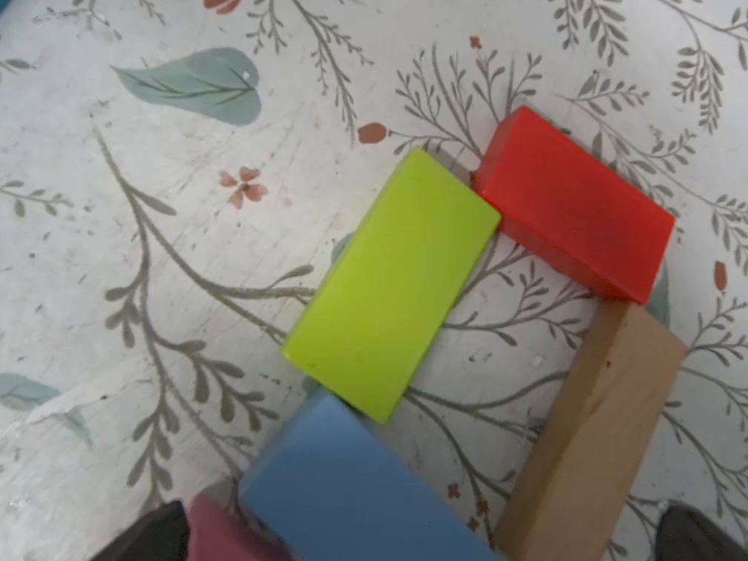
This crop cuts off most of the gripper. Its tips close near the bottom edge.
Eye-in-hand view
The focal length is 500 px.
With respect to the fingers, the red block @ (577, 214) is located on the right.
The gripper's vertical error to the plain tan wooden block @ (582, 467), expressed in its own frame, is 0.9 inches down.
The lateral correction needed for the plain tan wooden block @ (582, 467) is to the right.
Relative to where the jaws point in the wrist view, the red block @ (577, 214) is 1.3 inches up.
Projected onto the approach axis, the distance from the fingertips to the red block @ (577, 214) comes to 2.8 inches.
